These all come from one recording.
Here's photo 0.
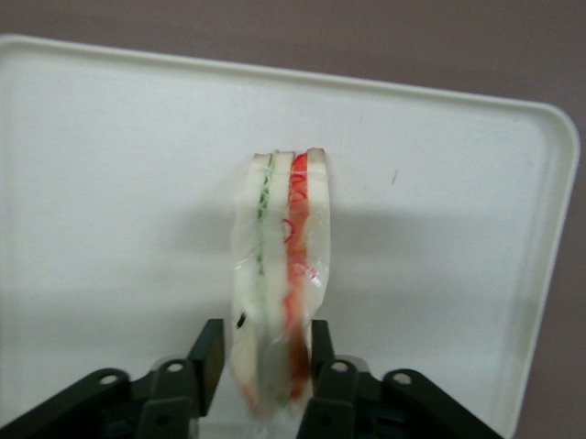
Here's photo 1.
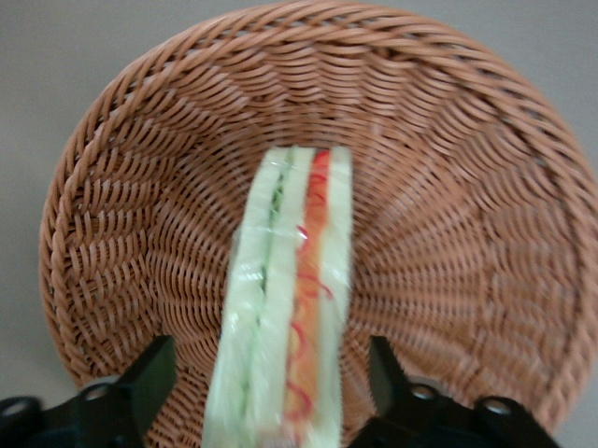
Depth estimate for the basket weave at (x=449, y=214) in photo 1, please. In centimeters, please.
approximately 21.2cm
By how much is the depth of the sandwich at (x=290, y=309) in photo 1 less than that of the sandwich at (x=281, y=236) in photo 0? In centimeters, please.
3.8cm
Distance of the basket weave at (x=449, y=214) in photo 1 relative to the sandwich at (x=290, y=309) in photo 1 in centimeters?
approximately 12.3cm
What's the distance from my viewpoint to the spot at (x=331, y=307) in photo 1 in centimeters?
approximately 14.4cm
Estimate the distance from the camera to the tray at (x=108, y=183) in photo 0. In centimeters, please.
approximately 22.6cm
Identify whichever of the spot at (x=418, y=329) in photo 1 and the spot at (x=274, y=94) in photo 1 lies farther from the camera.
the spot at (x=418, y=329) in photo 1
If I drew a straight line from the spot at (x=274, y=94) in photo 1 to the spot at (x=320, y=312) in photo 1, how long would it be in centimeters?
approximately 11.8cm
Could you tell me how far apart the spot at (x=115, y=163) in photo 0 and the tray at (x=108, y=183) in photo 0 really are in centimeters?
approximately 1.4cm
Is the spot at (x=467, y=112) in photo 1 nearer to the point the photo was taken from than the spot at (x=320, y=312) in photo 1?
no
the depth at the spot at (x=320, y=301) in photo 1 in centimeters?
approximately 14.3cm
